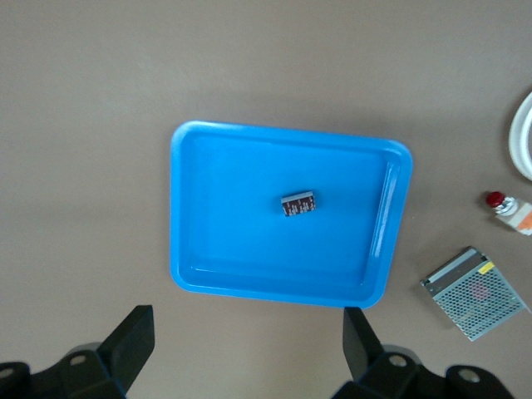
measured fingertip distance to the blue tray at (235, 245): 0.35m
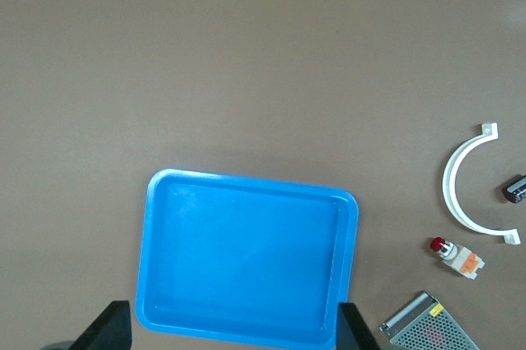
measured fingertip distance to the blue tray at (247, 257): 0.42m
